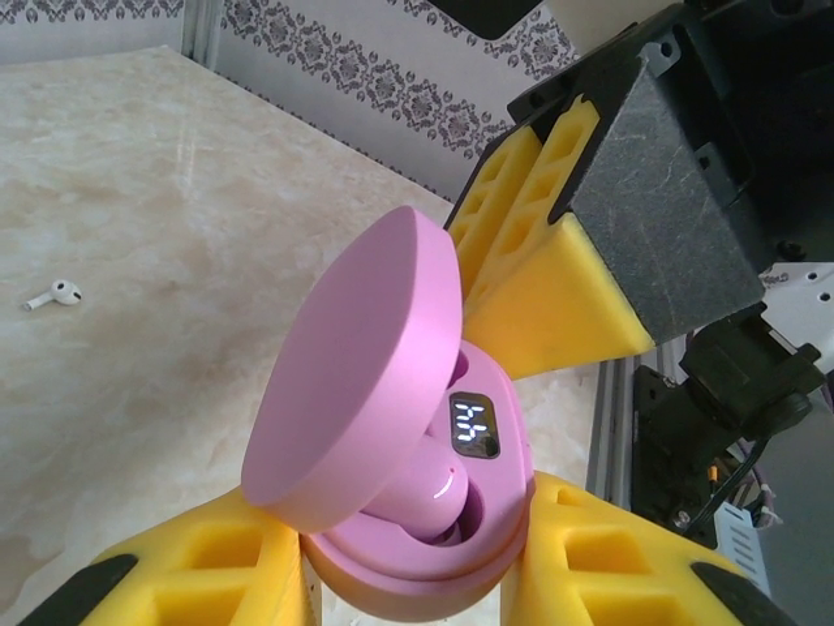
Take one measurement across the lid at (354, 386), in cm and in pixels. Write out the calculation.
Physical span: about 4.6 cm
Opposite edges: (284, 521), (438, 227)
Span in the image = sqrt((438 - 284)^2 + (521 - 227)^2) = 332 px
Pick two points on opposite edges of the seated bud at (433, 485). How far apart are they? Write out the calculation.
Physical span: about 1.2 cm
Opposite edges: (400, 525), (455, 459)
Span in the image = sqrt((455 - 400)^2 + (525 - 459)^2) = 86 px
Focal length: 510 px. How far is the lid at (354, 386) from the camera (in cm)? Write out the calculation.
Depth = focal length * physical span / span in the image = 510 * 4.6 / 332 = 7.1 cm
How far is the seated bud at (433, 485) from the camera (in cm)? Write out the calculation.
Depth = focal length * physical span / span in the image = 510 * 1.2 / 86 = 7.1 cm
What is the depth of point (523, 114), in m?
0.162
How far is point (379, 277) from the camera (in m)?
0.076
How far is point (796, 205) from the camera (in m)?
0.114
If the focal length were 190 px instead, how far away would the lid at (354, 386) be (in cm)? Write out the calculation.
Depth = focal length * physical span / span in the image = 190 * 4.6 / 332 = 2.6 cm
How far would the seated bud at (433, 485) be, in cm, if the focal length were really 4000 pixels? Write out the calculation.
Depth = focal length * physical span / span in the image = 4000 * 1.2 / 86 = 55.8 cm
